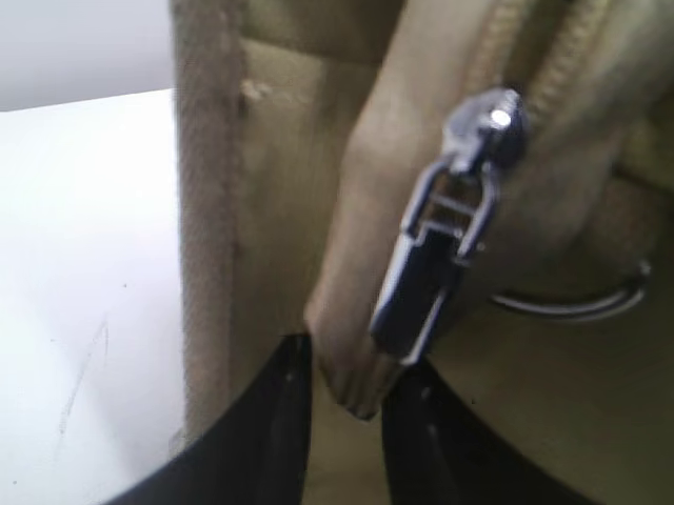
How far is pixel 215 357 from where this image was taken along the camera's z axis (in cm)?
11.7

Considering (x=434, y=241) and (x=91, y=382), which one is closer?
(x=434, y=241)

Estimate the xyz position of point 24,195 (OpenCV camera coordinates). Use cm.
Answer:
(-16.3, -2.1, 27.3)

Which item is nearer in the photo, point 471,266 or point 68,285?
point 471,266

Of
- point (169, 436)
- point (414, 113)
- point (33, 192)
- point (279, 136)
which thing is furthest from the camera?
point (33, 192)

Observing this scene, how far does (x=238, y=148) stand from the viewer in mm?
89

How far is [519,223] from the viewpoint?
0.07 m

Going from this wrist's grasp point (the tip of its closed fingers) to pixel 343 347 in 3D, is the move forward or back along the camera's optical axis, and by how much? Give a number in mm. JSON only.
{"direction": "back", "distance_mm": 30}

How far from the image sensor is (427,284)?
73mm

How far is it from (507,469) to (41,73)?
1.327 ft

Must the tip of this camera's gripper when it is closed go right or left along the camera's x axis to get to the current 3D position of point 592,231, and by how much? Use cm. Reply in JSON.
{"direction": "right", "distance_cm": 3.3}

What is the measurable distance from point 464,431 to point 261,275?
4.9cm

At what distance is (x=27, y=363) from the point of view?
0.20 meters

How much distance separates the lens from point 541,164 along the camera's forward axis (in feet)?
0.20

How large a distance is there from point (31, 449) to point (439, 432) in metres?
0.15

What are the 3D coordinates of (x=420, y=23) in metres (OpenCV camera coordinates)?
(0.010, -0.026, 0.064)

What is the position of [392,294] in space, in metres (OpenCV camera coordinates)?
(0.008, 0.009, 0.076)

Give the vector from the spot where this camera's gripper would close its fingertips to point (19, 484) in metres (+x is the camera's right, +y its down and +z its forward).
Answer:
(-0.101, 0.046, 0.041)

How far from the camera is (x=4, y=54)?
1.137 feet

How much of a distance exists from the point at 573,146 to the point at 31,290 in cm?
22.8

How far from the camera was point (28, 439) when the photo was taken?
17.3cm

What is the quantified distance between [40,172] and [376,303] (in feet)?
0.90

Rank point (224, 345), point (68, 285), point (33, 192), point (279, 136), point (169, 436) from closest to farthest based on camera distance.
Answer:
point (279, 136)
point (224, 345)
point (169, 436)
point (68, 285)
point (33, 192)

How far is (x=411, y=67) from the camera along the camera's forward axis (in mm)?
67

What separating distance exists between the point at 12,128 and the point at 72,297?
160mm

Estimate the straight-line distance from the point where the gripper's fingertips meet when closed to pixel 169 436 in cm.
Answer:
9.4

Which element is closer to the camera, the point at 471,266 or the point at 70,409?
the point at 471,266
